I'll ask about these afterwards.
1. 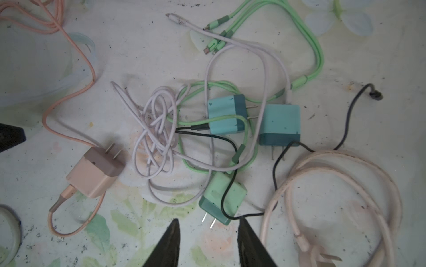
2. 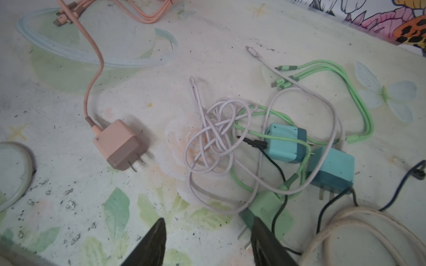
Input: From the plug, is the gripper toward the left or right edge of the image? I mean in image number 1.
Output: Right
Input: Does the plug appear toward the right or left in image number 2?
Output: Left
